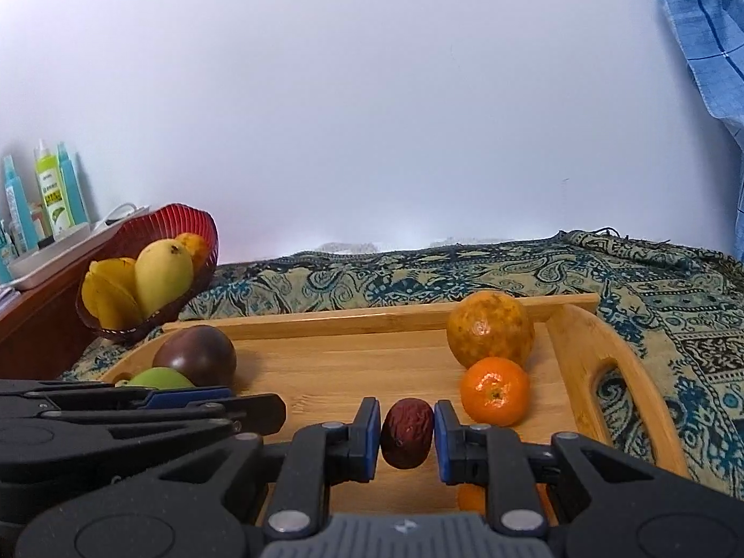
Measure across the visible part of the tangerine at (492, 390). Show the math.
Real size ≈ 3.7 cm
Endpoints: (459, 385), (530, 396)
Size in pixels = √((530 − 459)² + (396 − 385)²) = 72 px
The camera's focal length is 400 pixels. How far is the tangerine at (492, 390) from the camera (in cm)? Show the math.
Depth = focal length × real size ÷ size in pixels = 400 × 3.7 ÷ 72 = 20.6 cm
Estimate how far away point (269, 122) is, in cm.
51.6
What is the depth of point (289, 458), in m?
0.080
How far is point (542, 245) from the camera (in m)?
0.465
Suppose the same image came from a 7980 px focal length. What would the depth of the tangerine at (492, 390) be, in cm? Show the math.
Depth = focal length × real size ÷ size in pixels = 7980 × 3.7 ÷ 72 = 410.1 cm
